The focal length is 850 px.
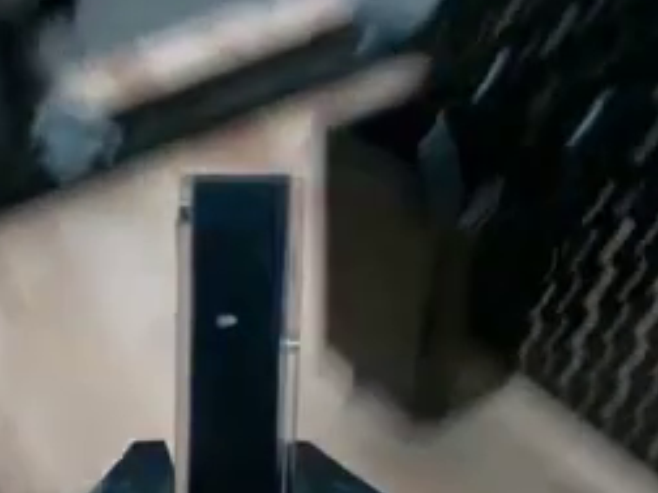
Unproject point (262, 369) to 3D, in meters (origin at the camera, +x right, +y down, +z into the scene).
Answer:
(-0.007, 0.013, 0.091)

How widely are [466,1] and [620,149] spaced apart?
0.096m

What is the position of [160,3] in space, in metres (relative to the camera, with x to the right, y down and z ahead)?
(-0.540, -0.768, 2.702)

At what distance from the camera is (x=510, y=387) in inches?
20.04

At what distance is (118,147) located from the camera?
2.212 ft

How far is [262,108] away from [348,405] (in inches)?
12.84

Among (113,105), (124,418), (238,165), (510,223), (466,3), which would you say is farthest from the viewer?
(113,105)

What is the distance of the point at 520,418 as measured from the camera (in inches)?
19.32

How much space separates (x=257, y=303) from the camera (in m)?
0.091

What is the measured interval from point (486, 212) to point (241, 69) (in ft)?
1.574

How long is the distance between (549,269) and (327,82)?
38.7 cm

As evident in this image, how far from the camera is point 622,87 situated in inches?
14.51

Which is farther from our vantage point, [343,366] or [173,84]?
[173,84]

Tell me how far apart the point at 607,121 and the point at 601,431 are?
6.20 inches

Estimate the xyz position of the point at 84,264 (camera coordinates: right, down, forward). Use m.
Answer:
(-0.176, 0.012, 0.590)

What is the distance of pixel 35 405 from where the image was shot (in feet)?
1.605

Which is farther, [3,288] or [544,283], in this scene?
[3,288]

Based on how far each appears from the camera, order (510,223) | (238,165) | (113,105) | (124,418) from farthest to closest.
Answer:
(113,105), (238,165), (124,418), (510,223)

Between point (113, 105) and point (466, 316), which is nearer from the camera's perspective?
point (466, 316)

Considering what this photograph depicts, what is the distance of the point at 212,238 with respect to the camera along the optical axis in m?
0.090

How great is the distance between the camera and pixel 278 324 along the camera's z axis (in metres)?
0.091

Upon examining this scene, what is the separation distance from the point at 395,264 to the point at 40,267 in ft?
1.051

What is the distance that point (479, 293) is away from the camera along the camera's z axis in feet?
1.208
